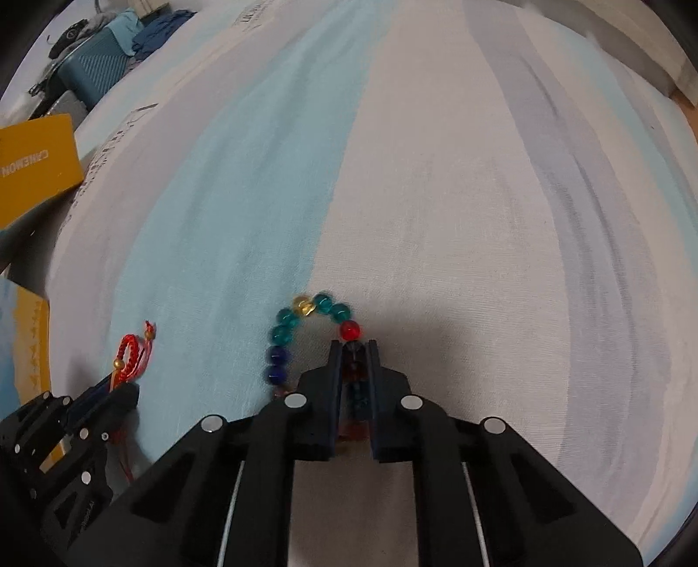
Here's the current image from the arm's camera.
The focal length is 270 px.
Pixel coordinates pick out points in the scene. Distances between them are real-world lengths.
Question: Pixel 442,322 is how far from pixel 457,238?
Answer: about 5cm

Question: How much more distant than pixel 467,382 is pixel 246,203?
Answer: about 4cm

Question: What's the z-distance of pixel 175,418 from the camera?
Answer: about 11cm

